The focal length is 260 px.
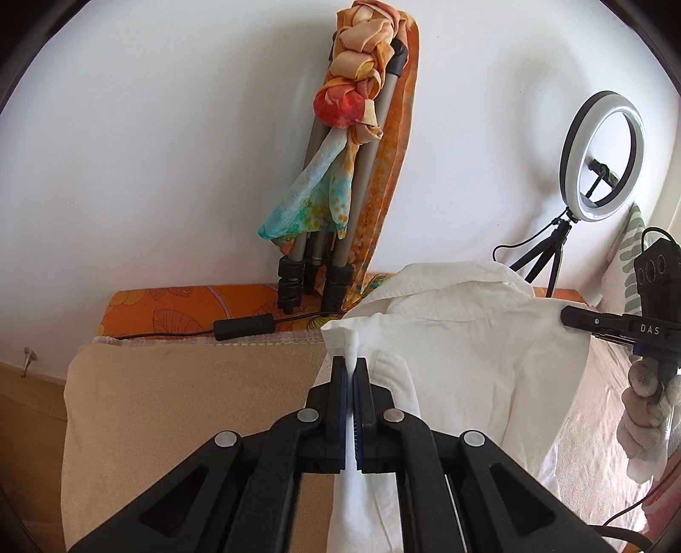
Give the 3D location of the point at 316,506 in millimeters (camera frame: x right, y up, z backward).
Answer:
(-22, -168, -153)

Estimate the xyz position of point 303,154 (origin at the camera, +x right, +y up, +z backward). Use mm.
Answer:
(-40, 139, -232)

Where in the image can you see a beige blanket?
(192, 409)

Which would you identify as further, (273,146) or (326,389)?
(273,146)

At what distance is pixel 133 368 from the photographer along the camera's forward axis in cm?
19.6

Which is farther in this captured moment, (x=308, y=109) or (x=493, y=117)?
(x=493, y=117)

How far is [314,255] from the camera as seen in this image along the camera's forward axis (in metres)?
0.269

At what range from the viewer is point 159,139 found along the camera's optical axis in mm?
174

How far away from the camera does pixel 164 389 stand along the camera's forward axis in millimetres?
192

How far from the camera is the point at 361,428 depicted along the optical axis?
0.074m

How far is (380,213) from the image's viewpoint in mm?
257

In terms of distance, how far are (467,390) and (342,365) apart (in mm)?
130

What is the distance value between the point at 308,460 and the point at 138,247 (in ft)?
1.052

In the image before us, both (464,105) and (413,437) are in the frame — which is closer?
(413,437)

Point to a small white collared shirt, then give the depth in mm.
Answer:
(460, 353), 203 mm

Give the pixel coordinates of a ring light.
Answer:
(602, 158)

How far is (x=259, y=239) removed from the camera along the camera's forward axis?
291 millimetres

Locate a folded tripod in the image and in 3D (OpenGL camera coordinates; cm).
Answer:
(366, 170), at (2.0, 10.6, -20.6)

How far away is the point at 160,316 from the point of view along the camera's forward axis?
264mm

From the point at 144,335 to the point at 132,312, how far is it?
0.057 metres
